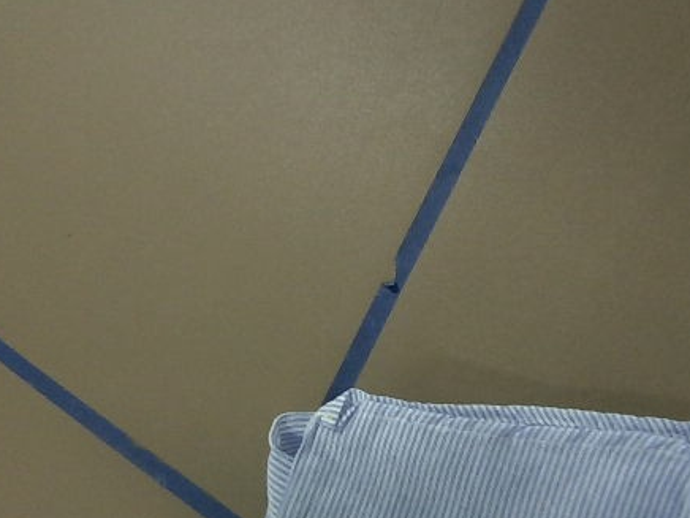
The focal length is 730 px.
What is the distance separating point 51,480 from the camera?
374mm

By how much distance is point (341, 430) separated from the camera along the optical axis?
301mm

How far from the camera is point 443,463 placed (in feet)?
0.916

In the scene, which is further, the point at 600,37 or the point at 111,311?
the point at 111,311

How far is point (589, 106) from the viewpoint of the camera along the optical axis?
11.47 inches

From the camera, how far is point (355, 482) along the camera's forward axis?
0.965ft

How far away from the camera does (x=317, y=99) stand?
13.85 inches

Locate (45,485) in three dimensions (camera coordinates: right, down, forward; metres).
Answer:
(-0.152, 0.115, 0.374)

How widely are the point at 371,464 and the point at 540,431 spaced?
0.231ft

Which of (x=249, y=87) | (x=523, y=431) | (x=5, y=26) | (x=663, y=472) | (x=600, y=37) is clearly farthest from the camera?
(x=5, y=26)

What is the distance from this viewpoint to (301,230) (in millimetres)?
340

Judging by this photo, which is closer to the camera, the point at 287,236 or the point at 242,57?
the point at 287,236

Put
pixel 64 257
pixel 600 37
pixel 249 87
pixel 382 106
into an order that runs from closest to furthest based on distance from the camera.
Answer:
1. pixel 600 37
2. pixel 382 106
3. pixel 249 87
4. pixel 64 257

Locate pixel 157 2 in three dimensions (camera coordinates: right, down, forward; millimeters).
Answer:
(-102, -139, 413)

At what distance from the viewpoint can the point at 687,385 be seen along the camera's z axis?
253 millimetres

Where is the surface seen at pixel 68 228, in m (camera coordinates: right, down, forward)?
(-0.149, -0.016, 0.405)

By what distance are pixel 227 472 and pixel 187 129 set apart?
17.4 centimetres

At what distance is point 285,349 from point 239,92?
13.3cm

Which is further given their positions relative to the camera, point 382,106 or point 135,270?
point 135,270

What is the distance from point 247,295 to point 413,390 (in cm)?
9.5

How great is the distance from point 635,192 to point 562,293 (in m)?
0.047

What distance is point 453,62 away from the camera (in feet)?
1.062

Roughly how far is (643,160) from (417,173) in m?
0.093
